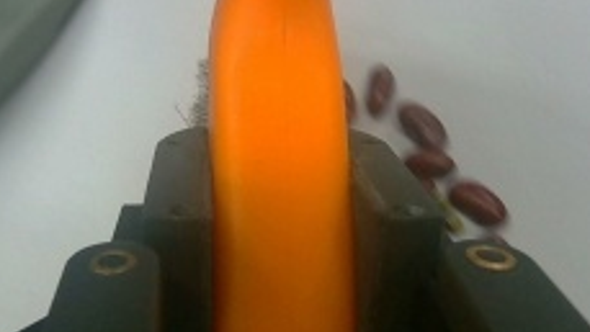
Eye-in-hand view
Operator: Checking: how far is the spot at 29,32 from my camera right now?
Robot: about 19.1 centimetres
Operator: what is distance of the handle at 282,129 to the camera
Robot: about 7.7 centimetres
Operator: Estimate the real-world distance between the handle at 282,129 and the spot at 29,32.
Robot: about 15.3 centimetres
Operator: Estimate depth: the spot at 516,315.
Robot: about 6.5 centimetres
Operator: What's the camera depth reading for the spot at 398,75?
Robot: about 17.8 centimetres
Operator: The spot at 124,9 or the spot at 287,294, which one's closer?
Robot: the spot at 287,294
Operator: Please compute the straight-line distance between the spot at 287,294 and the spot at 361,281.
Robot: about 1.1 centimetres
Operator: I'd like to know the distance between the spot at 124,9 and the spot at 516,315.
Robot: about 18.6 centimetres
